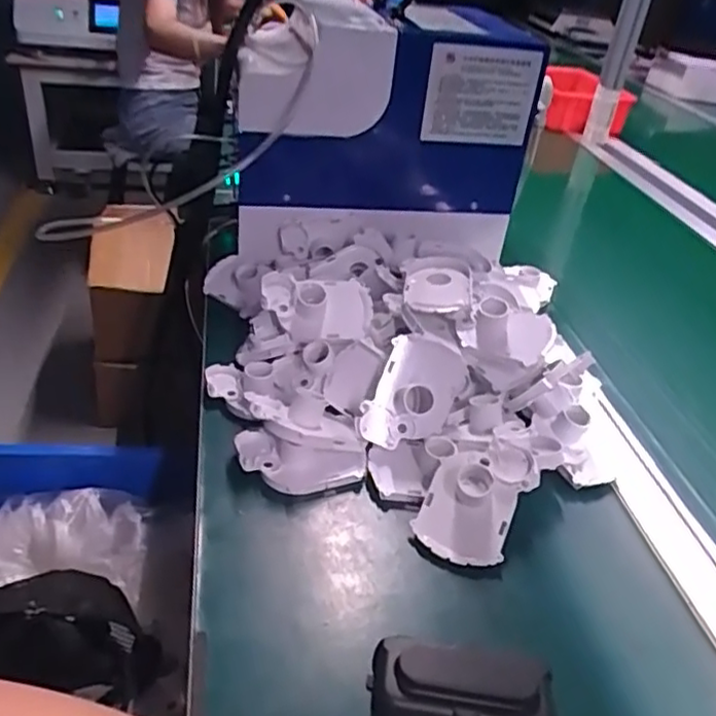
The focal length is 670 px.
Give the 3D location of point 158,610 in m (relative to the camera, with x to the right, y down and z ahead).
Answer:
(-0.192, 0.243, 0.650)

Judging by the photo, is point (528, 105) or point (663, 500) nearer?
point (663, 500)

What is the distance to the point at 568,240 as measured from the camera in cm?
140.5

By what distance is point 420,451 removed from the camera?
1.809 feet

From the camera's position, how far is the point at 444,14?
67.1 centimetres

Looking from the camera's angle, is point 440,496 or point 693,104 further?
point 693,104

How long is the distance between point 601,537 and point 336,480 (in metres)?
0.210

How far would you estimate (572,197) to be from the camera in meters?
1.364

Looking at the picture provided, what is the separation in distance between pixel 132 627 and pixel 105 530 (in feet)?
0.468

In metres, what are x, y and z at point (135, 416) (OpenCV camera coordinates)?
(-0.499, 0.130, 1.512)

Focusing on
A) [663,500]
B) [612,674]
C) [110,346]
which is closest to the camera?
[612,674]

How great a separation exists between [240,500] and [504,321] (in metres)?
0.261

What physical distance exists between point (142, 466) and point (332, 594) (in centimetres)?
36.7

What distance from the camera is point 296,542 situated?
1.613 ft

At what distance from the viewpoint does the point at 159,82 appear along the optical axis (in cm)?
134.1

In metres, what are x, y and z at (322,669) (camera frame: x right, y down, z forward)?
(-0.022, 0.192, 0.417)

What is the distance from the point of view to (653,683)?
16.71 inches

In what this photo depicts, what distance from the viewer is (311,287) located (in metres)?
0.588

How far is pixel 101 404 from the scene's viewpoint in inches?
59.68

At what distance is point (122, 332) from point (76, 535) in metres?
0.781

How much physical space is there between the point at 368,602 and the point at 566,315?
0.991 m

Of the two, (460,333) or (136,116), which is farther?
(136,116)

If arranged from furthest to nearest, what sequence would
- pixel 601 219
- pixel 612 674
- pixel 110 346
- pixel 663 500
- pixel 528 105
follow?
pixel 110 346 > pixel 601 219 > pixel 528 105 > pixel 663 500 > pixel 612 674
